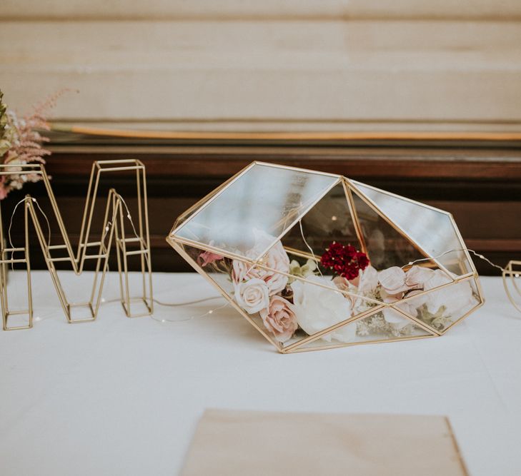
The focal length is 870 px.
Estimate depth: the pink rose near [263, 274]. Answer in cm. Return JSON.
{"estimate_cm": 77.2}
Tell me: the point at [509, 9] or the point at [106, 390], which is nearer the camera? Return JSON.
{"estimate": "point at [106, 390]"}
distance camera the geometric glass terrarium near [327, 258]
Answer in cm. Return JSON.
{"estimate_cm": 81.2}
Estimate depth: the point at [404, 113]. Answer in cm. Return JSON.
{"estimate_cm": 102.7}
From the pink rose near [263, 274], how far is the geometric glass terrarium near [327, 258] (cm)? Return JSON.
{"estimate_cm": 7.3}
